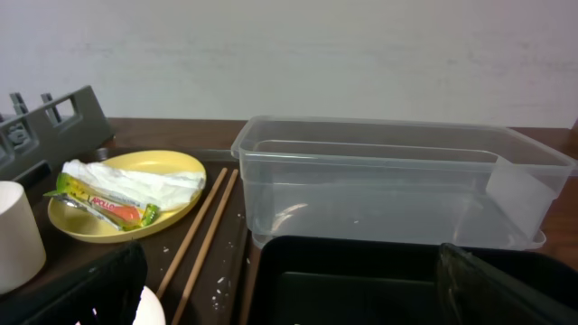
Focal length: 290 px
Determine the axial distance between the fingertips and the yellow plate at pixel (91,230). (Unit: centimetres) Approximately 19.7 cm.
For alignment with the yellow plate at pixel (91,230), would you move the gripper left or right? Left.
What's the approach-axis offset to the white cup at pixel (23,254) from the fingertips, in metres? Approximately 0.133 m.
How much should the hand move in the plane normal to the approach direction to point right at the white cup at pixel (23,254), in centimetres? Left by 24.2 cm / down by 11.7 cm.
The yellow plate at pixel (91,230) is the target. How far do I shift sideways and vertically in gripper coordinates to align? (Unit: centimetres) Left by 22.5 cm / down by 14.0 cm.
